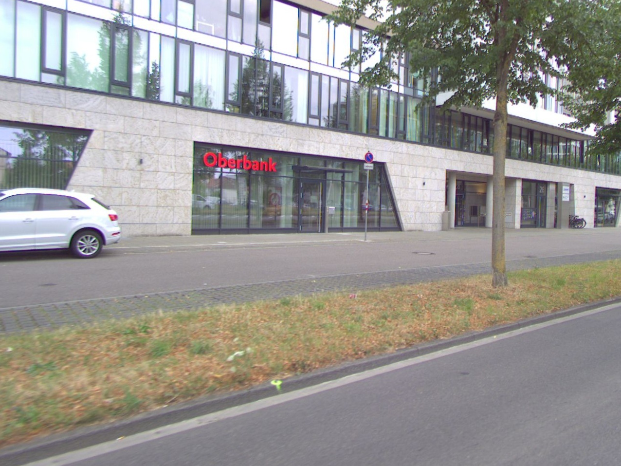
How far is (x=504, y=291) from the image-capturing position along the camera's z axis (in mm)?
7961

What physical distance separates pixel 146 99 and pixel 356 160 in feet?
33.1

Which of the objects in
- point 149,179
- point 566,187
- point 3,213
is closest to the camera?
point 3,213

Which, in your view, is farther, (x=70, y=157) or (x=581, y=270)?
(x=70, y=157)

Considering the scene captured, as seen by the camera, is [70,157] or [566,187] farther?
[566,187]

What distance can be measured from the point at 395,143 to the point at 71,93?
49.1ft

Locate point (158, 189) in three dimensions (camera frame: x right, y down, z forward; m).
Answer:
(-5.47, -1.53, 17.96)

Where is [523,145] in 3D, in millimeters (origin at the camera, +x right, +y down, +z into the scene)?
(14777, -5779, 32272)

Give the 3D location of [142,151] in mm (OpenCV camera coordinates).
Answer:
(-5920, -2804, 17540)

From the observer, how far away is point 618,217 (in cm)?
4198

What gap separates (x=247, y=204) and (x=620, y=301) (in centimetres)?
1512

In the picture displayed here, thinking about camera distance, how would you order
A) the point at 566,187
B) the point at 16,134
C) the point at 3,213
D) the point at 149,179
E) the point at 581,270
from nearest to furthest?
the point at 581,270, the point at 3,213, the point at 16,134, the point at 149,179, the point at 566,187

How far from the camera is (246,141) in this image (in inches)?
781

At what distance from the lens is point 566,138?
125 feet

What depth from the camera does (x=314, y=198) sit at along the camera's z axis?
22.2 meters

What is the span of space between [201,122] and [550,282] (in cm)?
1400

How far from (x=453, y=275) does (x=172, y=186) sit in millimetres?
11913

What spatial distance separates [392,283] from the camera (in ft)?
28.4

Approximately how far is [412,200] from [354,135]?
5.19m

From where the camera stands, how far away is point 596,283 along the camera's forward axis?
8775 millimetres

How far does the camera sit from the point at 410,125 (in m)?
26.2

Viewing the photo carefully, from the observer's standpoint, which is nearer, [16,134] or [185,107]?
[16,134]

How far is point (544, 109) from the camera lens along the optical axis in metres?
29.0
